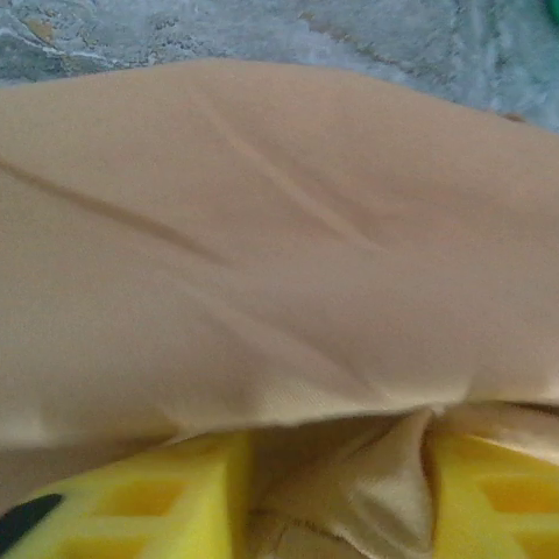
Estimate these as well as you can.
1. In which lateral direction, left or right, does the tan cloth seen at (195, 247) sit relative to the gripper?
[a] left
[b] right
[a] left
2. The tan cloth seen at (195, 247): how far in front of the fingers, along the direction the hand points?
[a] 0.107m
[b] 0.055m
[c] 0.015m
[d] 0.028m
[d] 0.028m
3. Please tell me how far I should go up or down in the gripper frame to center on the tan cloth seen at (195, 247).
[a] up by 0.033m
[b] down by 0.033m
[a] up by 0.033m
